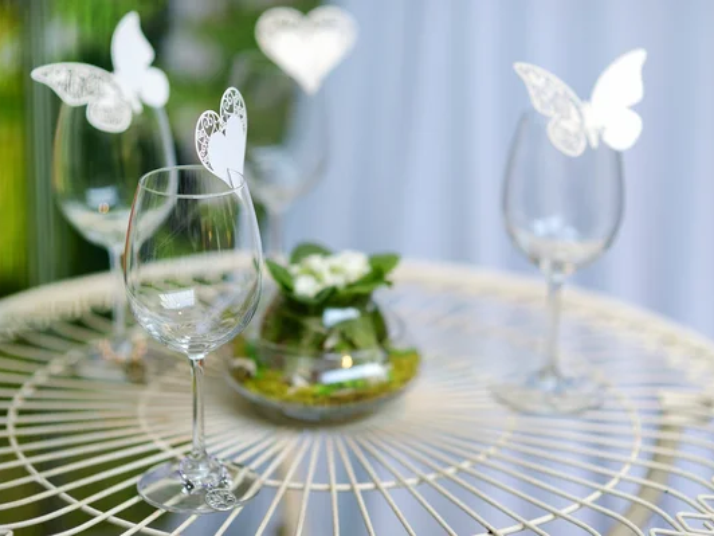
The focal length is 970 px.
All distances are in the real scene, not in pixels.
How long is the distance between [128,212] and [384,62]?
1189 mm

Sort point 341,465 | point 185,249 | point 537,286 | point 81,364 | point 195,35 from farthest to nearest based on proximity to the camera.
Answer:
point 195,35
point 537,286
point 81,364
point 341,465
point 185,249

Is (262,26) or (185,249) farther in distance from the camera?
(262,26)

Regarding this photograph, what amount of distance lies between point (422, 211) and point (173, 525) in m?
1.41

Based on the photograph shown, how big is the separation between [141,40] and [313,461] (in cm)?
43

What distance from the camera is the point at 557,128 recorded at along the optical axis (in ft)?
2.94

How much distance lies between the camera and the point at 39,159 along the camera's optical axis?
1809mm

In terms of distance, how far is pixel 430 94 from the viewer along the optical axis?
205cm

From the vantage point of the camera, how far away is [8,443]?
2.82ft

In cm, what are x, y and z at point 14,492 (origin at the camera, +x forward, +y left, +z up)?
(82, 29, -19)

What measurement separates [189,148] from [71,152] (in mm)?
1052

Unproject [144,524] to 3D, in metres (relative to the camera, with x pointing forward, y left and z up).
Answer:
(0.72, 0.16, -0.19)

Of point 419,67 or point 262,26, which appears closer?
point 262,26

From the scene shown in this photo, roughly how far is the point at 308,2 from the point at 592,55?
2.17 ft

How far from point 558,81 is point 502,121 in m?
1.12

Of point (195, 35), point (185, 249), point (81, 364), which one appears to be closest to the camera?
point (185, 249)

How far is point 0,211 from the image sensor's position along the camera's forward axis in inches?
70.1

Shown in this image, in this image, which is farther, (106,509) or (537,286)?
(537,286)

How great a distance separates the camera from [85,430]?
2.95 ft

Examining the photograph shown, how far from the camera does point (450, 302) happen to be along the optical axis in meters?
1.30

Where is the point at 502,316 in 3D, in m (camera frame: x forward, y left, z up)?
(1.29, -0.19, -0.06)

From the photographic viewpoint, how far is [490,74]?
1964 mm

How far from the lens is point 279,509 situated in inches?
40.9
